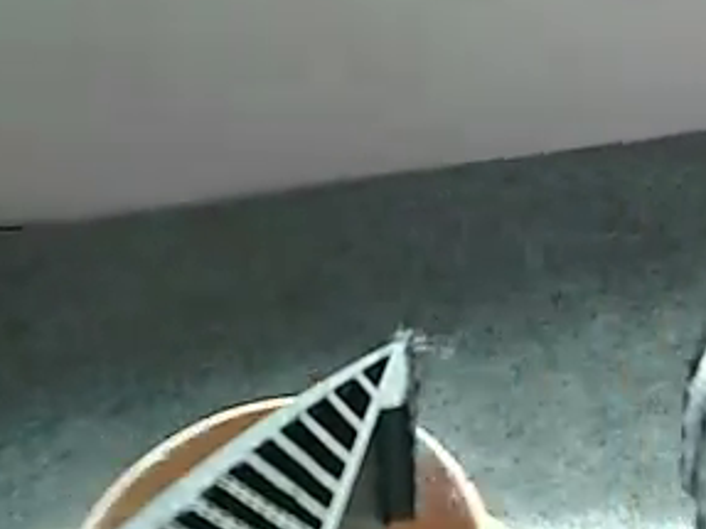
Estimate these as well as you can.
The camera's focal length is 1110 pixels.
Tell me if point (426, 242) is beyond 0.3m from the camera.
Yep
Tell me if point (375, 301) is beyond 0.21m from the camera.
Yep
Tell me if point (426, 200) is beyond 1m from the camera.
Nope
